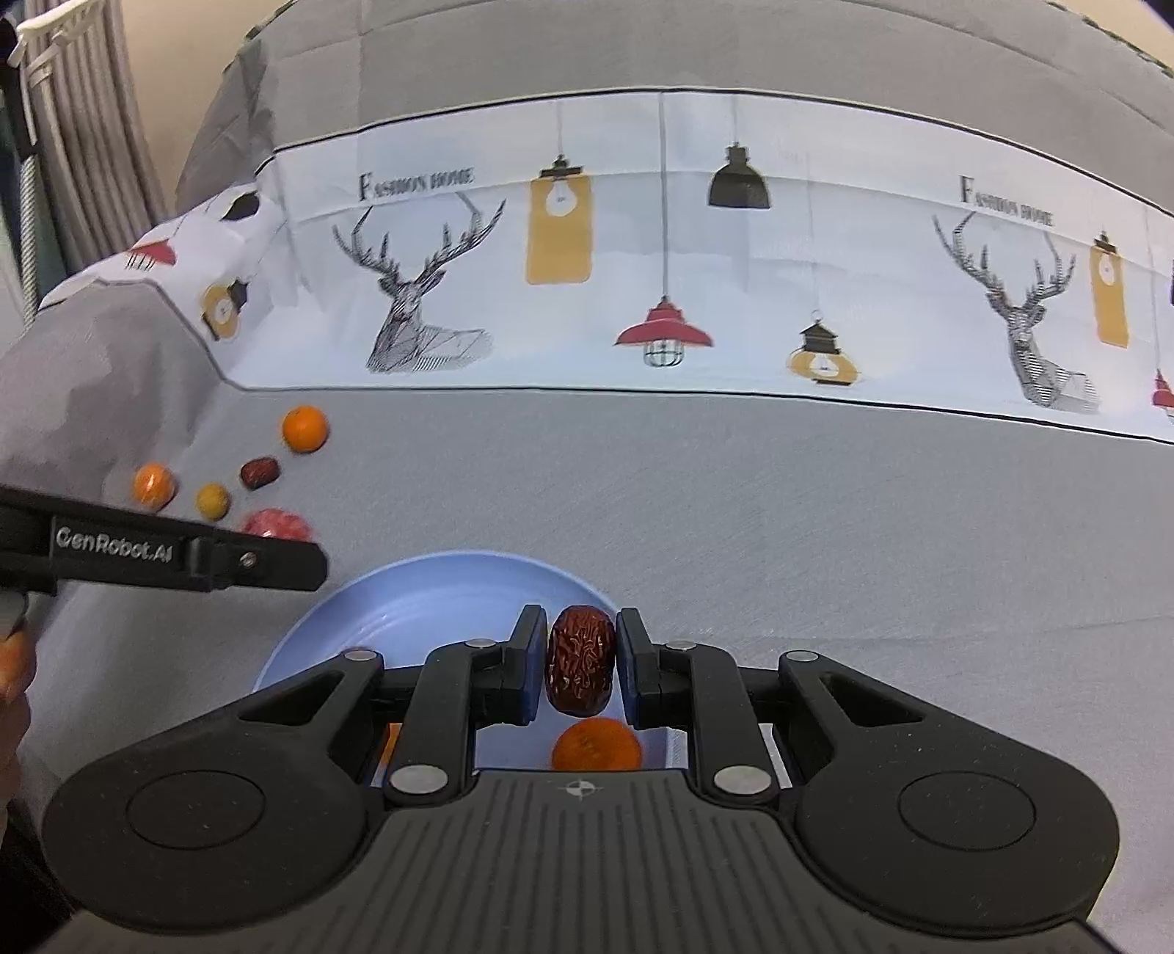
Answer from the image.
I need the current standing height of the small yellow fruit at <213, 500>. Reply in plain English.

It's 0.022 metres tall.

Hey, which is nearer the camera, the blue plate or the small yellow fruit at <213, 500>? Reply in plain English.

Closer: the blue plate

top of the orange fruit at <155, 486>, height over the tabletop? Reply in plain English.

Its top is 0.032 metres up.

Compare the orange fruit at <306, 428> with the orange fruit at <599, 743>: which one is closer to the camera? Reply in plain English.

the orange fruit at <599, 743>

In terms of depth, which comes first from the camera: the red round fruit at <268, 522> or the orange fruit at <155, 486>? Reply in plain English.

The red round fruit.

